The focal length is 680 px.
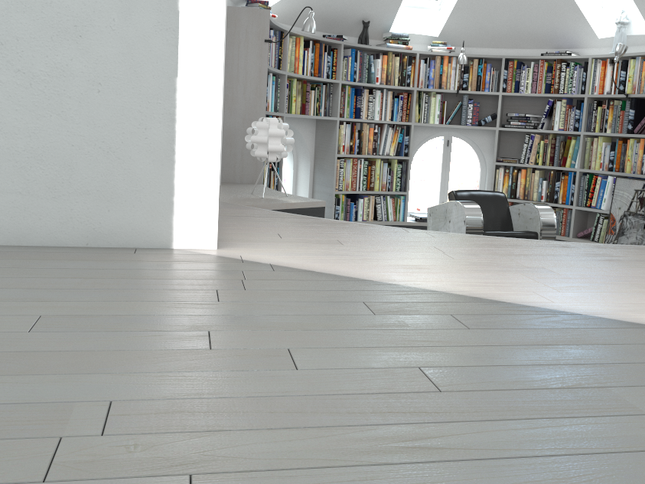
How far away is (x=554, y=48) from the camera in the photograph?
24.1 feet

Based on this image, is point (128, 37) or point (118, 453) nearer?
point (118, 453)

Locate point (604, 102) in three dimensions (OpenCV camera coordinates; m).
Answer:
(2.84, -1.41, 6.76)

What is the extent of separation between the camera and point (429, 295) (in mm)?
2044

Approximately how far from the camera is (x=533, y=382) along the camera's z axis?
4.50ft

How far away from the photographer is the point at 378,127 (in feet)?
24.2

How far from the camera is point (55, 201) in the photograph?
2.45 meters

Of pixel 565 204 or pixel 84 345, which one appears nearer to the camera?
pixel 84 345

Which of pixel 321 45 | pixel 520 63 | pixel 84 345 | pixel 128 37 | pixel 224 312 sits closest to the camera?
pixel 84 345

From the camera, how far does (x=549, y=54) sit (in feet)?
23.2

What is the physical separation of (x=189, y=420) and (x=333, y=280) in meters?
1.11

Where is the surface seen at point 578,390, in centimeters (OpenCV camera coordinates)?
(51, 29, 134)

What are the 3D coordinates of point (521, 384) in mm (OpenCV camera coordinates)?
(397, 284, 1354)

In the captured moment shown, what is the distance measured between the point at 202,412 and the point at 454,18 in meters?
6.85

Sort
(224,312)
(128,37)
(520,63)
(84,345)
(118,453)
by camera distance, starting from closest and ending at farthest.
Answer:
(118,453) → (84,345) → (224,312) → (128,37) → (520,63)

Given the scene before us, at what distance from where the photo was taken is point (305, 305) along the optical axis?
1.86 meters

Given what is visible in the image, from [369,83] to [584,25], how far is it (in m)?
2.27

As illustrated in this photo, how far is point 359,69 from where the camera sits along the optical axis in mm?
7122

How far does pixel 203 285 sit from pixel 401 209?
5.75 meters

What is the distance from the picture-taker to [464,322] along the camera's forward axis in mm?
1774

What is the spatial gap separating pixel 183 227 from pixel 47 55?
0.76 m

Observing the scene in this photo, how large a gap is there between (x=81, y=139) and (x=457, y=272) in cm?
143

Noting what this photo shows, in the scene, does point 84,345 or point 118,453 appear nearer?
point 118,453
